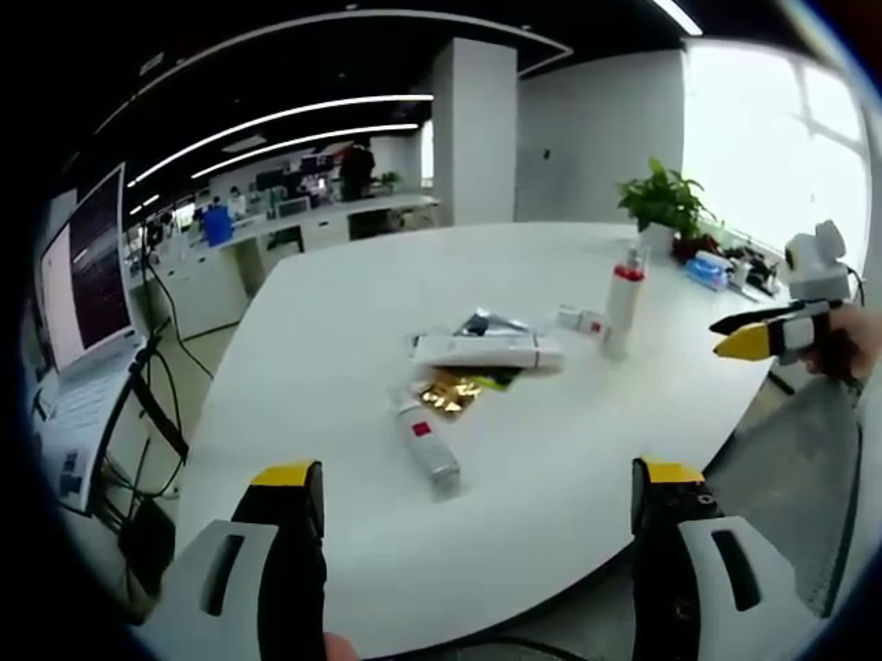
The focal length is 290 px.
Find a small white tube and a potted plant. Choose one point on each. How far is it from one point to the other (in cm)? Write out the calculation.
Small white tube: pixel (528, 351), depth ≈ 35.8 cm
Potted plant: pixel (663, 203), depth ≈ 74.7 cm
Difference across the image ≈ 75.7 cm
Depth difference = 74.7 - 35.8 = 38.9 cm
Distance = √(difference across the image² + depth difference²) = √(75.7² + 38.9²) = 85.1 cm
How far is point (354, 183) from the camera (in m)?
3.245
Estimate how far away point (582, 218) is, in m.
2.664
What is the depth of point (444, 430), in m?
0.289
